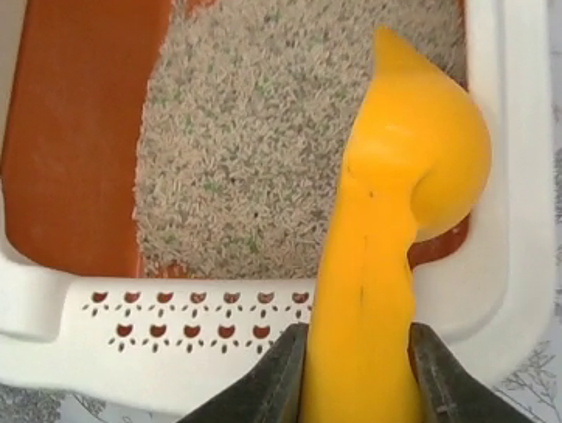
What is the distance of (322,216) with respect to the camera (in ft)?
1.25

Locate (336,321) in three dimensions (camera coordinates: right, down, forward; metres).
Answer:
(0.012, 0.023, 0.128)

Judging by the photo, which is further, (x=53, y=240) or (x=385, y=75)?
(x=53, y=240)

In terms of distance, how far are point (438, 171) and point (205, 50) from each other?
0.30 metres

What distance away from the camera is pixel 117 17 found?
429 millimetres

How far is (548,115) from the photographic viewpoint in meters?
0.26

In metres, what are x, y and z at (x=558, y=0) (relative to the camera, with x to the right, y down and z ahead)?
(0.187, -0.143, 0.400)

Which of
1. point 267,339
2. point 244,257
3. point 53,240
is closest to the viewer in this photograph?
point 267,339

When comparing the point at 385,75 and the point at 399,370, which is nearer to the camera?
the point at 399,370

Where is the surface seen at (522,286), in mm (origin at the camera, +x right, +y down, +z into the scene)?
(99, 31, 238)

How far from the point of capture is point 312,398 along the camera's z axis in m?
0.11

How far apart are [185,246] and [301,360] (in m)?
0.29

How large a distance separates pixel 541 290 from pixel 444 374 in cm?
15.7

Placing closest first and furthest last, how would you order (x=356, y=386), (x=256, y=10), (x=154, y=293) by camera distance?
1. (x=356, y=386)
2. (x=154, y=293)
3. (x=256, y=10)

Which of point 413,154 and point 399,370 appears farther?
point 413,154

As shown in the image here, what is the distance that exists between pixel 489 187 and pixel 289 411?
0.17 meters

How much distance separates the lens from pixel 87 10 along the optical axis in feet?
1.33

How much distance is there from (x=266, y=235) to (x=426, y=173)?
215 mm

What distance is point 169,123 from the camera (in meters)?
0.43

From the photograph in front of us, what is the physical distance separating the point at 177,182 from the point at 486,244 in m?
0.23

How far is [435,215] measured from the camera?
0.18 m

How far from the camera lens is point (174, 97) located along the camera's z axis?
435mm

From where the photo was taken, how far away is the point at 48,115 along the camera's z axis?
0.37 meters
